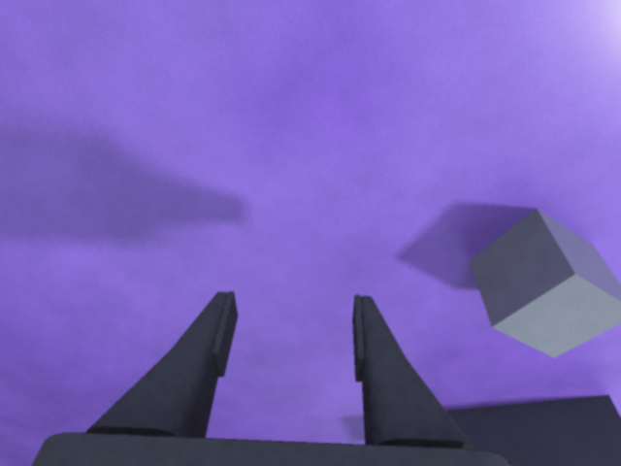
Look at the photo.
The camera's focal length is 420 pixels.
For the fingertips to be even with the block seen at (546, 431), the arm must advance 0.036 m.
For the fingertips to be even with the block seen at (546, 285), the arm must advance 0.013 m.
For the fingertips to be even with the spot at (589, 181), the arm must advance 0.048 m.
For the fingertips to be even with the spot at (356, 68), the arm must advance 0.046 m.
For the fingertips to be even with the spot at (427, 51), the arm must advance 0.046 m.
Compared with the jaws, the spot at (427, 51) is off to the right.
